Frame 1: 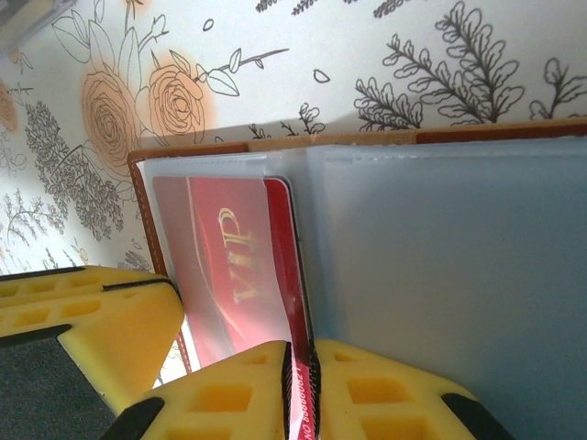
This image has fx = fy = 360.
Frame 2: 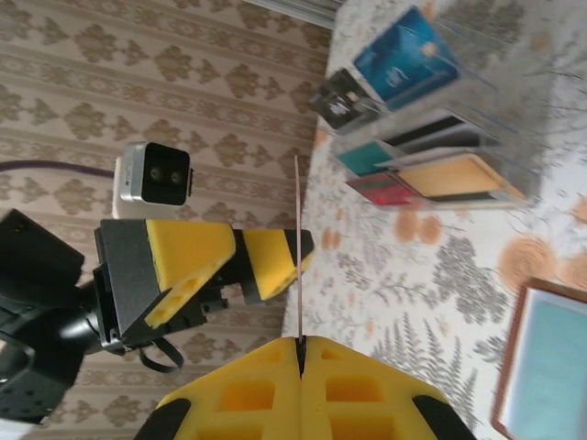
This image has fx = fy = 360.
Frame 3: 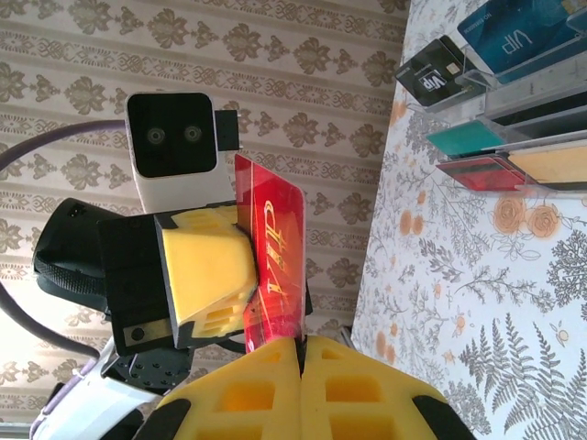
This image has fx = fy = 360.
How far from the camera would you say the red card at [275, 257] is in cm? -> 9.7
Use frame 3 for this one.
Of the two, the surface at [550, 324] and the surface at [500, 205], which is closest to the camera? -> surface at [550, 324]
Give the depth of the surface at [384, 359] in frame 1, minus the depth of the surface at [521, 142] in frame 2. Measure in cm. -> -18.3
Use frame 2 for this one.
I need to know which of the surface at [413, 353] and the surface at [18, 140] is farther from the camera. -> surface at [18, 140]
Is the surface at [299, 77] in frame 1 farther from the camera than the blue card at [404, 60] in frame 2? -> no
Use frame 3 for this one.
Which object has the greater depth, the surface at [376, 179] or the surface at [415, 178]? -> surface at [376, 179]
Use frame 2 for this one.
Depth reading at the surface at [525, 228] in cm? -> 24.7
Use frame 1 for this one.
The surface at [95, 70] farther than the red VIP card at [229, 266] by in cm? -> 2.5
